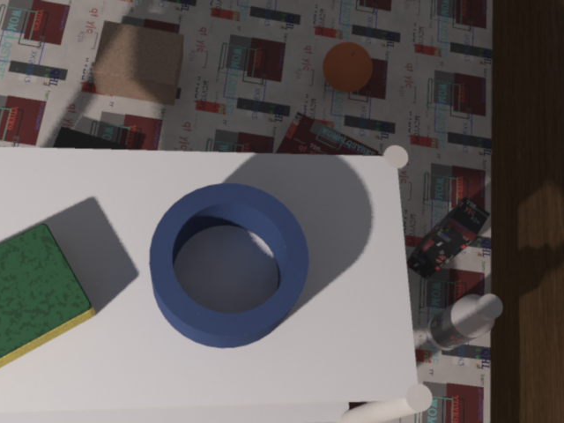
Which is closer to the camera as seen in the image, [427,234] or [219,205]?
[219,205]

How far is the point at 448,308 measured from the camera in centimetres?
96.8

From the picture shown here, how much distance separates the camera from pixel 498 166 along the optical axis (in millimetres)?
1353

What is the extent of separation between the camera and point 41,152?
549 millimetres

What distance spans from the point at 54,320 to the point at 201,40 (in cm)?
74.5

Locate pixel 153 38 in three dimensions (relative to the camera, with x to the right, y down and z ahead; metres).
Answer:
(-0.183, -0.247, 1.064)

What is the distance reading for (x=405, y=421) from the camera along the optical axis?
0.989 m

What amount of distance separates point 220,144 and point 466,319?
1.424 ft

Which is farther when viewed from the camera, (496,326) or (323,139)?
(496,326)

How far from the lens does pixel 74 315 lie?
483mm

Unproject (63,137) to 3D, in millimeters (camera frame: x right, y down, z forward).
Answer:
(-294, -99, 1012)

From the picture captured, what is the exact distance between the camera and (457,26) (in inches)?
47.99

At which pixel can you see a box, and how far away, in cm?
(138, 63), 104.8 cm

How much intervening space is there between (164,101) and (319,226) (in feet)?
1.958

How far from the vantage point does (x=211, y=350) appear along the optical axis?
51.6 cm

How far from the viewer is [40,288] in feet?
1.594

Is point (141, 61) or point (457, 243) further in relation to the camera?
point (141, 61)

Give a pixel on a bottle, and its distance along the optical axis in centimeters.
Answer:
(463, 321), 91.5 centimeters

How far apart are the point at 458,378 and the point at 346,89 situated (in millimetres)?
452
